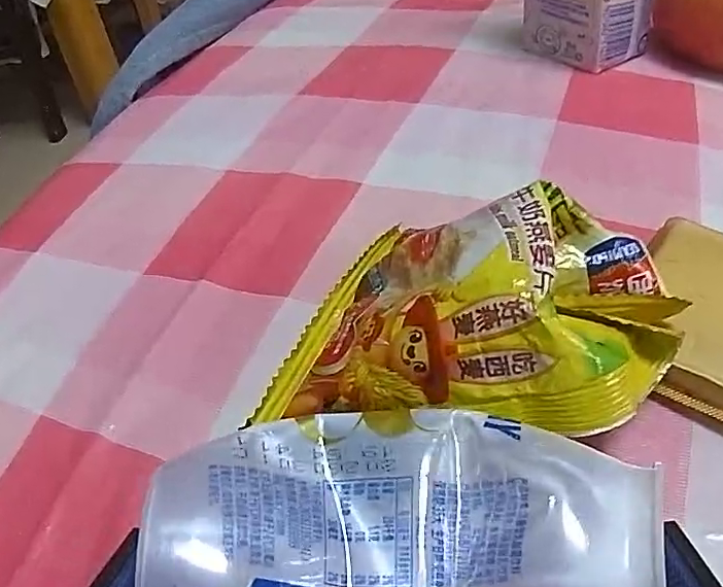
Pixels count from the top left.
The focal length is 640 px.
closer to viewer the spot at pixel column 200, row 75 vs the spot at pixel column 540, row 489: The spot at pixel column 540, row 489
camera range to the spot at pixel column 445, row 181: 20.7 centimetres
d(the spot at pixel column 656, row 286, the spot at pixel column 689, row 151): 10.4 centimetres
farther from lens, the spot at pixel column 656, row 286 or the spot at pixel column 689, row 151: The spot at pixel column 689, row 151
